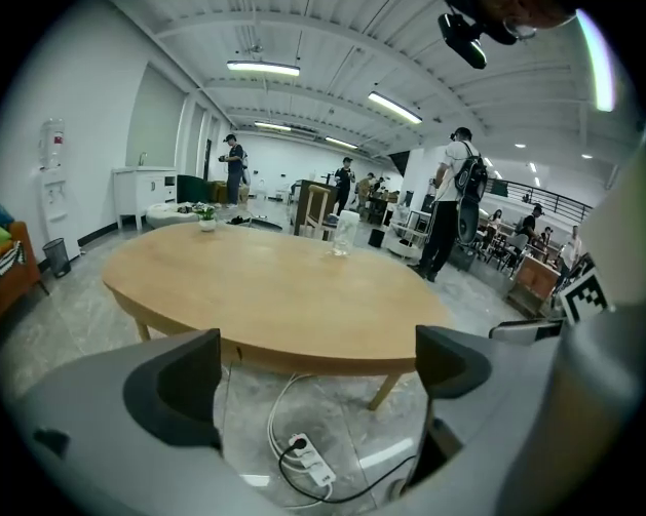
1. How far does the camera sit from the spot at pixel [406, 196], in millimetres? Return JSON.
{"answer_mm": 4226}
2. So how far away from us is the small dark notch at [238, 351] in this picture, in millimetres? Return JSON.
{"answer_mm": 183}
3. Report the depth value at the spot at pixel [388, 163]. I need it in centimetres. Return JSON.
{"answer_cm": 521.1}
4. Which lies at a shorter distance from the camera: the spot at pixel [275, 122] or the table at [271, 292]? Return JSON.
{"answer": "table at [271, 292]"}
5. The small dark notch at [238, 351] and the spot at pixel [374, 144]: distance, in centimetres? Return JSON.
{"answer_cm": 646.4}
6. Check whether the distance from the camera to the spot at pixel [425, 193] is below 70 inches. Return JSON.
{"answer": false}
